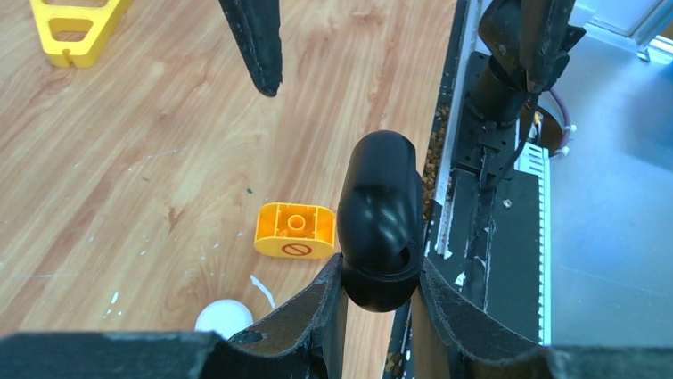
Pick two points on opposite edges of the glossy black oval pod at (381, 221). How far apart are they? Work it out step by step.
Physical span ≈ 2.5 cm
Edge pixels: (337, 221), (421, 221)
Apparent span = 421 − 337 = 84 px
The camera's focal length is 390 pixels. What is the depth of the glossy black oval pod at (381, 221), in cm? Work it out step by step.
Distance = focal length × physical span ÷ apparent span = 390 × 2.5 ÷ 84 = 11.6 cm
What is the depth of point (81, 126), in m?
0.343
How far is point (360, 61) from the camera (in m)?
0.467
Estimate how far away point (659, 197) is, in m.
0.470
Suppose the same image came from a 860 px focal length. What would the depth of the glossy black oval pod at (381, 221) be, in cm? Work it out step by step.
Distance = focal length × physical span ÷ apparent span = 860 × 2.5 ÷ 84 = 25.6 cm
